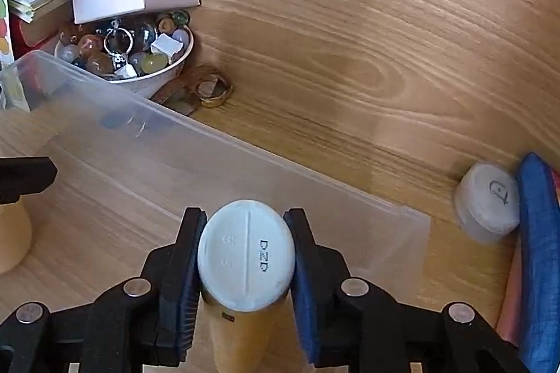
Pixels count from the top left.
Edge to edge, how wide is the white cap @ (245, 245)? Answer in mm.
25 mm
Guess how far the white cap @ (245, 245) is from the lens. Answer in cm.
8.9 cm
